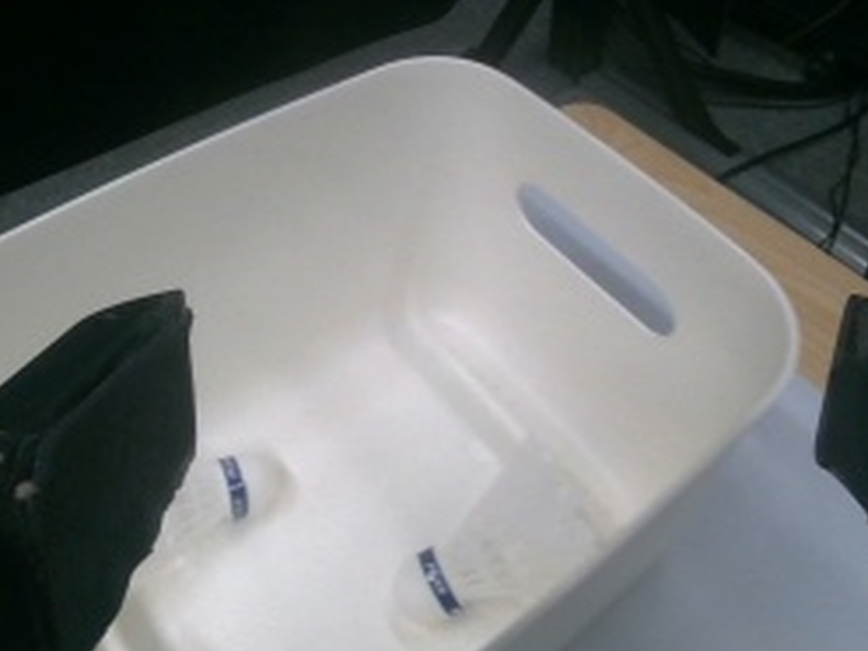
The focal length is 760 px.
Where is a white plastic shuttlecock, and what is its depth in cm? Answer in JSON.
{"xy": [526, 533], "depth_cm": 32.0}
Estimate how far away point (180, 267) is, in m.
0.289
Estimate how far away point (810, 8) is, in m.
1.315
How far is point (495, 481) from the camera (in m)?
0.336
